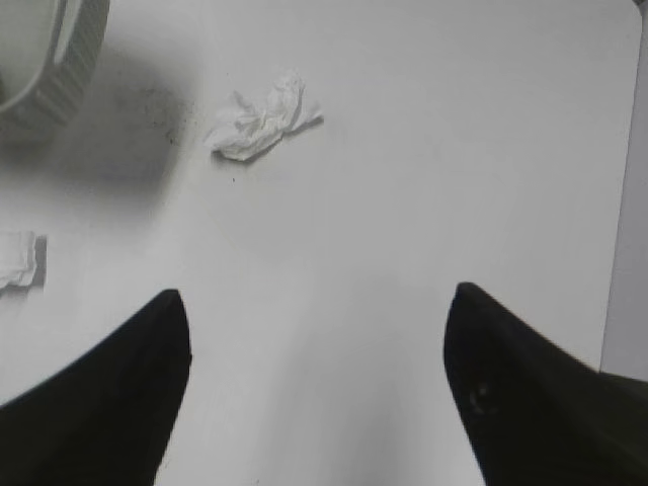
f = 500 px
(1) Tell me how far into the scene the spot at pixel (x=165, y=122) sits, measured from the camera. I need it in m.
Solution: 0.399 m
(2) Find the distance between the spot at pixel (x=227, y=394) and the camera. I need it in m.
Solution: 0.382 m
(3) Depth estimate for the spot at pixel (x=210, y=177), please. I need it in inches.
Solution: 15.8 in
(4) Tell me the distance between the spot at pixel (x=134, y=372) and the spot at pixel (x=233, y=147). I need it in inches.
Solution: 12.1 in
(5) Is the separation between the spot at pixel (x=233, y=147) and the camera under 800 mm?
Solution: yes
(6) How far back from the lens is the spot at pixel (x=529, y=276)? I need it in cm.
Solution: 45.3 cm
